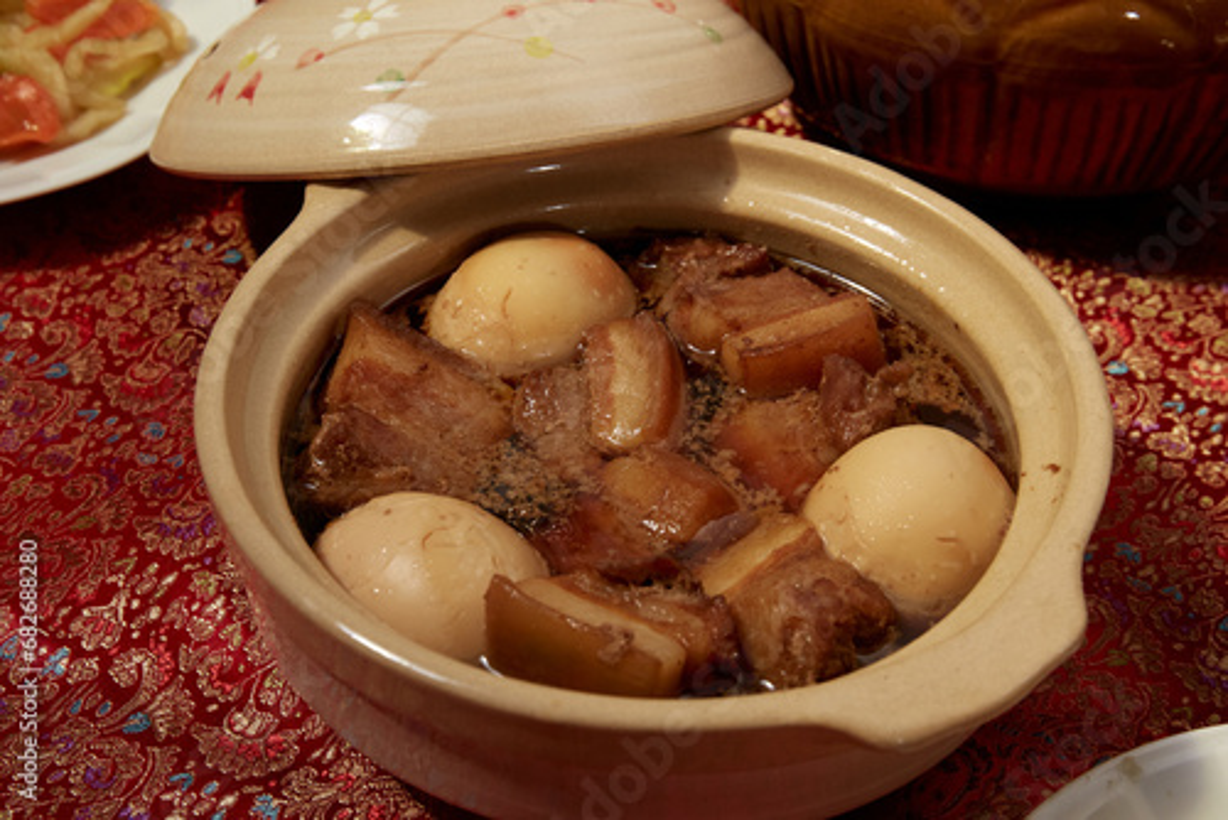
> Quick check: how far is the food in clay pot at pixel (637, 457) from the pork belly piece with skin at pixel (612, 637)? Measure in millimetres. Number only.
72
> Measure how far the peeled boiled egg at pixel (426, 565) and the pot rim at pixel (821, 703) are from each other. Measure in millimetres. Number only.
101
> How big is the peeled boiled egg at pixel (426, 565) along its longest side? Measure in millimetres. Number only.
52
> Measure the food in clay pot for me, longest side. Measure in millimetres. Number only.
183
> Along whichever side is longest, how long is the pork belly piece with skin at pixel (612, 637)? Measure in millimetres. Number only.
55
